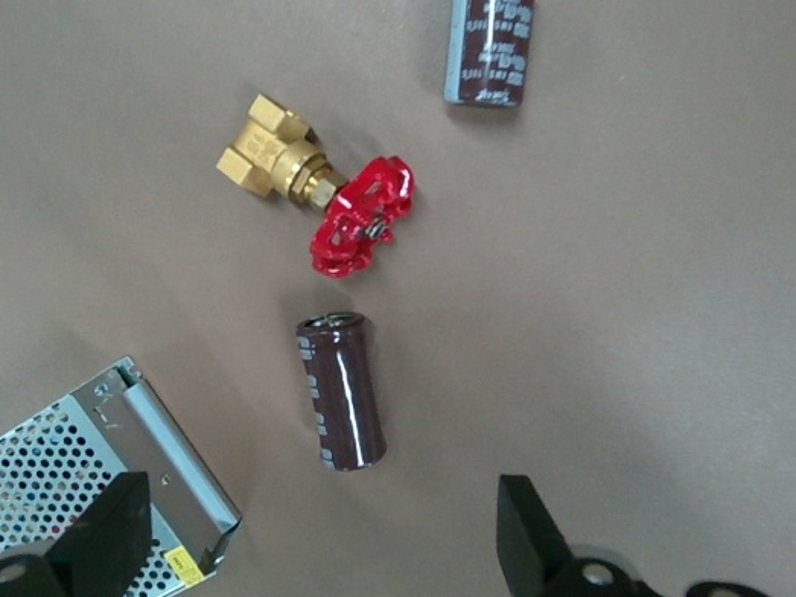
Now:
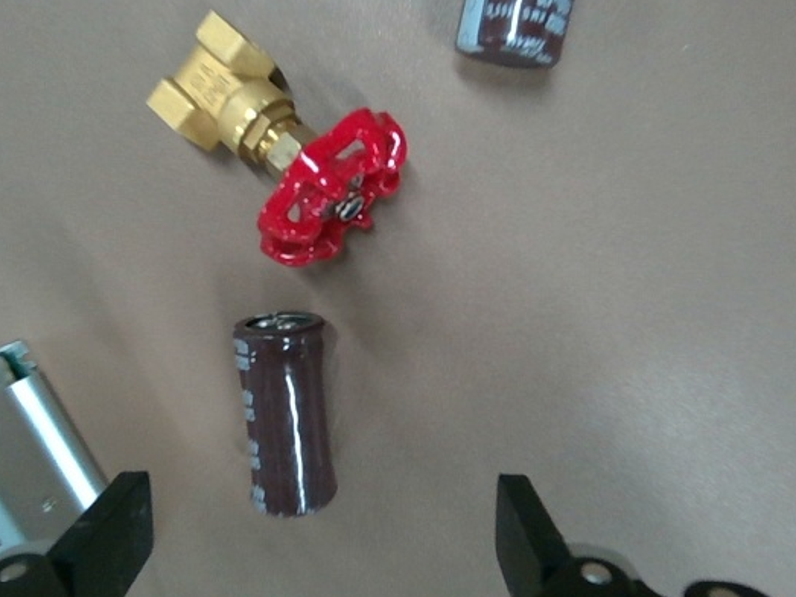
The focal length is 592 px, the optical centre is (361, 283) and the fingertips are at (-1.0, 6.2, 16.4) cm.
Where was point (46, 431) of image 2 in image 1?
[154, 423]
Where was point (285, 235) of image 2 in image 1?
[330, 255]
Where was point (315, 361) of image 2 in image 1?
[360, 348]
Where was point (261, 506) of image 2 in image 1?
[329, 464]
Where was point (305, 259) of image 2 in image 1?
[346, 271]
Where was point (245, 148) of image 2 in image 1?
[293, 193]
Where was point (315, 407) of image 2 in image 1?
[364, 384]
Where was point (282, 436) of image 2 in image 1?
[341, 408]
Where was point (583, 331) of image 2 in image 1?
[568, 305]
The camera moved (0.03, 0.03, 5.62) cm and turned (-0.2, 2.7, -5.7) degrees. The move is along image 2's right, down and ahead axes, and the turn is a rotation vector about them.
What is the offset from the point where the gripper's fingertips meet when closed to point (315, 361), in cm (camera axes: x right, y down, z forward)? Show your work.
Same point in image 1: (360, 348)
Lens distortion: small
Corrected for the turn = (360, 348) rotated by (0.2, -2.7, 5.7) degrees = (326, 344)
Parallax in y = 344 - 361 = -17 px
Pixels from centre = 344 - 283 = 61 px
Depth = (focal length · move down - pixels from centre · move ahead) / parallax = (592 · 0.03 - 61 · 5.62) / (-17) = (17.76 - 342.82) / (-17) = -325.06 / (-17) = 19.1 cm
Right of the camera = (x - centre x) · depth / focal length = (315 - 361) · 19.1 / 592 = -1.5 cm
Down from the camera = (y - centre y) · depth / focal length = (361 - 283) · 19.1 / 592 = 2.5 cm
Offset = (right, down, depth) - fingertips = (-1.5, 2.5, 19.1) - (-1.0, 6.2, 16.4) = (-0.5, -3.7, 2.7) cm
Between the fingers? no
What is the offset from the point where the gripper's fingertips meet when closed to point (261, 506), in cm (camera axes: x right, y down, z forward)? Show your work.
Same point in image 1: (329, 464)
Lens distortion: small
Corrected for the turn = (329, 464) rotated by (0.2, -2.7, 5.7) degrees = (283, 457)
Parallax in y = 457 - 506 = -49 px
Pixels from centre = 457 - 283 = 174 px
Depth = (focal length · move down - pixels from centre · move ahead) / parallax = (592 · 0.03 - 174 · 5.62) / (-49) = (17.76 - 977.88) / (-49) = -960.12 / (-49) = 19.6 cm
Right of the camera = (x - centre x) · depth / focal length = (261 - 361) · 19.6 / 592 = -3.3 cm
Down from the camera = (y - centre y) · depth / focal length = (506 - 283) · 19.6 / 592 = 7.4 cm
Offset = (right, down, depth) - fingertips = (-3.3, 7.4, 19.6) - (-1.0, 6.2, 16.4) = (-2.3, 1.2, 3.2) cm
Between the fingers? no
